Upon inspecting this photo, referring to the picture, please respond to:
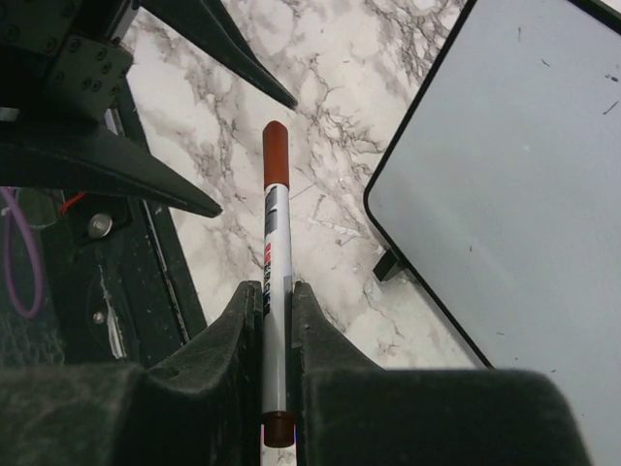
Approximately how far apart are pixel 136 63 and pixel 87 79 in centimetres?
39.6

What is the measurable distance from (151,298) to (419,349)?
26.0 centimetres

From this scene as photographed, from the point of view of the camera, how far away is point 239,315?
0.106 m

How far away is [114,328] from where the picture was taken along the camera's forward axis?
41.2cm

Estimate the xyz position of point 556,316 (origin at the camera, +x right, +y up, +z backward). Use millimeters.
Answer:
(148, -50, -256)

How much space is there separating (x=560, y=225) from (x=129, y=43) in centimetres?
54.6

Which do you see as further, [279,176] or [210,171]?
[210,171]

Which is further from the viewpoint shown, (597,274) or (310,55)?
(310,55)

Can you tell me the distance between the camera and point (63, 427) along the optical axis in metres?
0.030

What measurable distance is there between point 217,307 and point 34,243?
245mm

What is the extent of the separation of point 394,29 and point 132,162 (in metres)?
0.368

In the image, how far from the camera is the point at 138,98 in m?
0.510

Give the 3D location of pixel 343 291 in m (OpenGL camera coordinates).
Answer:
(0.030, -0.052, -0.378)

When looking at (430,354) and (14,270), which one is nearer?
(430,354)

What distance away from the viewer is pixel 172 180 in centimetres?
20.3

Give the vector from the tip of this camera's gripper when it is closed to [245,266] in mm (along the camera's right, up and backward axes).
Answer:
(-52, -12, -257)

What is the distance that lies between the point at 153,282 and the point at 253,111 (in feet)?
0.696

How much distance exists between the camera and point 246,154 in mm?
448

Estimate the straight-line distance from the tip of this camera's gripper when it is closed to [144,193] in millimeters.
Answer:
81

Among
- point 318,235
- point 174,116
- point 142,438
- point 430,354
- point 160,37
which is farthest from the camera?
point 160,37

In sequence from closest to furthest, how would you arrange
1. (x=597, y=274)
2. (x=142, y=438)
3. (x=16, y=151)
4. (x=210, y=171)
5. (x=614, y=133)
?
(x=142, y=438)
(x=16, y=151)
(x=614, y=133)
(x=597, y=274)
(x=210, y=171)

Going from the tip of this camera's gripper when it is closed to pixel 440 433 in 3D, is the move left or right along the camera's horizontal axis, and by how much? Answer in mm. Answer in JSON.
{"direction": "right", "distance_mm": 20}

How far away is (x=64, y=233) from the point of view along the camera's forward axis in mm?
463

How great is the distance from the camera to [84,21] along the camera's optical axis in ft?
0.596

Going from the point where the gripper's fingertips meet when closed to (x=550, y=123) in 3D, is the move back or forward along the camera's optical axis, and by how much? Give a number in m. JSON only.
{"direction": "forward", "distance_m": 0.079}

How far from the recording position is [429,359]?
13.56 inches

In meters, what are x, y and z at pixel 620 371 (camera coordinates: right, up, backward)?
(0.170, -0.076, -0.234)
